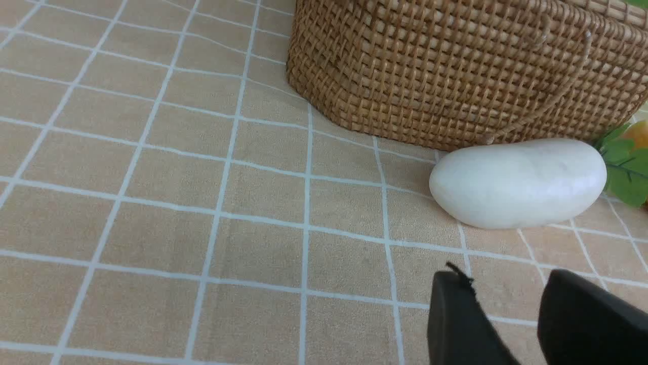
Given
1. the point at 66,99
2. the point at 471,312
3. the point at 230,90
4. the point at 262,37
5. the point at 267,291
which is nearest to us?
the point at 471,312

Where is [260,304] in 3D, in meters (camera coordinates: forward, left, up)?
(0.206, 0.030, -0.053)

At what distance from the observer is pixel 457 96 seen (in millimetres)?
292

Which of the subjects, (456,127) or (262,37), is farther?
(262,37)

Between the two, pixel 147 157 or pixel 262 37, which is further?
pixel 262 37

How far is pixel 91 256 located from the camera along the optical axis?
197 millimetres

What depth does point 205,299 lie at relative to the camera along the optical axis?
0.656 ft

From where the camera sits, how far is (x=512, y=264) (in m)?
0.274

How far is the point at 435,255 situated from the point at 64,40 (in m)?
0.261

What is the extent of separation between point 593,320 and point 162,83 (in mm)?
266

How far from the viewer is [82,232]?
0.667ft

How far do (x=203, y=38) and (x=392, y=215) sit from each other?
19.2 centimetres

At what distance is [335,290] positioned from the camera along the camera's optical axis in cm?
22.3

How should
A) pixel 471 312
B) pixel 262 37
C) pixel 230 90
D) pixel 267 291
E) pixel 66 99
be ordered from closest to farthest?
1. pixel 471 312
2. pixel 267 291
3. pixel 66 99
4. pixel 230 90
5. pixel 262 37

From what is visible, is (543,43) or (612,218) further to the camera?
(612,218)

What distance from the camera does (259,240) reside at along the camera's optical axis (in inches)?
9.05

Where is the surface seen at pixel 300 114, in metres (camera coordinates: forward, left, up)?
(0.310, 0.018, 0.050)

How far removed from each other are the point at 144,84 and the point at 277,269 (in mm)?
149

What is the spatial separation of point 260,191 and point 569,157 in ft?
0.621

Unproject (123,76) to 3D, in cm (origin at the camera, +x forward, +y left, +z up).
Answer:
(28.1, 12.4, 6.8)

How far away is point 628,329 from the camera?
0.087 m

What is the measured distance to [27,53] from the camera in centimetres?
26.9

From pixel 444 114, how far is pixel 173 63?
0.183 meters
